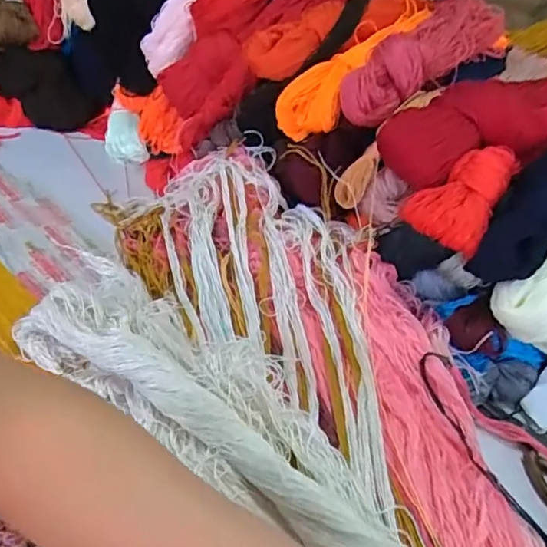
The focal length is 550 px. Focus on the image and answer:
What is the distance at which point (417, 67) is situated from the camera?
0.61m

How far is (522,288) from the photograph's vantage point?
0.54m

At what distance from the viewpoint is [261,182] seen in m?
0.66

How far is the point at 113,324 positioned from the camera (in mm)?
537

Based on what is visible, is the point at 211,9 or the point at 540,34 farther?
the point at 540,34

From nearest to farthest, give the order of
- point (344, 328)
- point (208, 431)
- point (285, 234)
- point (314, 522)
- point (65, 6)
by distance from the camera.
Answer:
point (314, 522), point (208, 431), point (344, 328), point (285, 234), point (65, 6)

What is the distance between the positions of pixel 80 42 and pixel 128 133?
0.632 feet

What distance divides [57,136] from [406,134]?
59.8 centimetres

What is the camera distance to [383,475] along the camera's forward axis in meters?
0.43

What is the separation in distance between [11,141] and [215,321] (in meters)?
0.54

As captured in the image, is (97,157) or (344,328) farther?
(97,157)

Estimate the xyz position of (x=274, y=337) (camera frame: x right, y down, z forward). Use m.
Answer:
(0.000, 0.066, 0.557)

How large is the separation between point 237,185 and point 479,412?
0.37 metres

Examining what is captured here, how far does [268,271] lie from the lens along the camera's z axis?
61.6 cm

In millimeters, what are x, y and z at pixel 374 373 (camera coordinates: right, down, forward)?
(97, 97, 535)

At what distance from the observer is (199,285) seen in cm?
61.7

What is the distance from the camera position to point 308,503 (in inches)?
14.80

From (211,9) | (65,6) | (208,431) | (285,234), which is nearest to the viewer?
(208,431)

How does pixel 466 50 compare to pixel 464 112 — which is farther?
pixel 466 50

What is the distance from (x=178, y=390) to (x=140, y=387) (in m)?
0.04

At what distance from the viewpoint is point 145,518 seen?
0.890 feet

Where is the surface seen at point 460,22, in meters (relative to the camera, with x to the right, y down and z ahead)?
(0.215, -0.290, 0.655)

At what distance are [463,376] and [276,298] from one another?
0.21 metres
